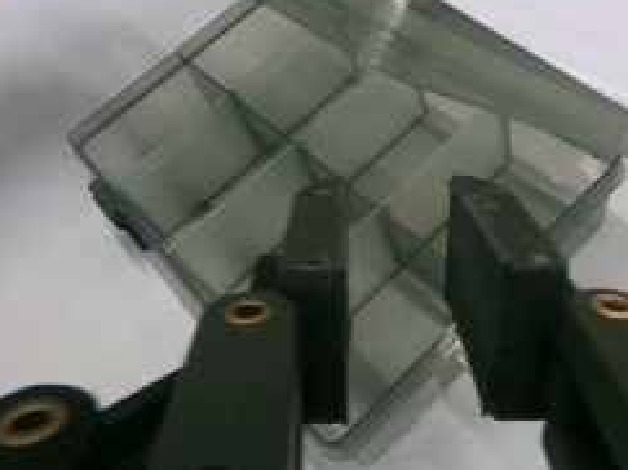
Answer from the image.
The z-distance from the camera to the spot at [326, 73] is 10.7 inches.
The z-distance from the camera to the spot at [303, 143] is 8.7 inches.
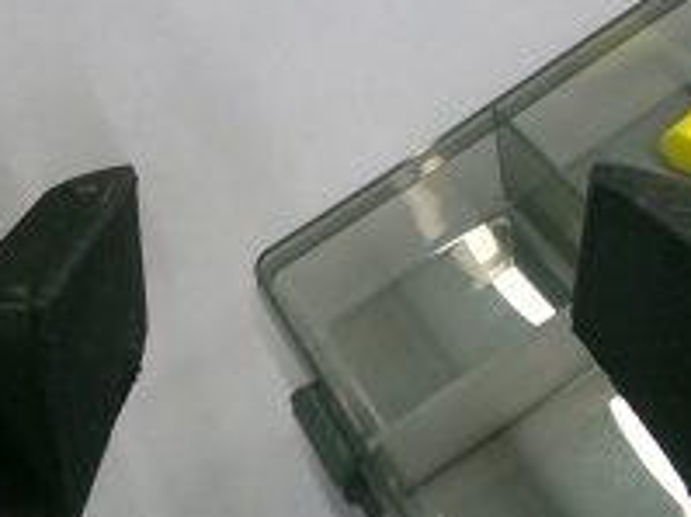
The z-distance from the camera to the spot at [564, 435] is 6.9 inches.
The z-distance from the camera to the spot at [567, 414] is 6.9 inches.
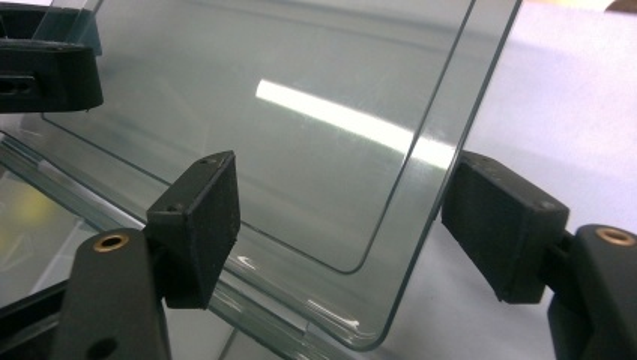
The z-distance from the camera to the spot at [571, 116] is 4.6 inches.
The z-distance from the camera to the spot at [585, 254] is 2.4 inches.
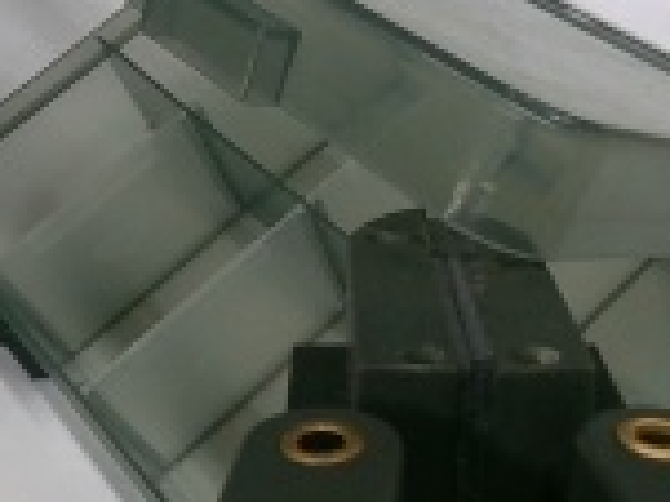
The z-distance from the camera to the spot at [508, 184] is 3.6 inches.
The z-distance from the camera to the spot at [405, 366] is 3.2 inches.
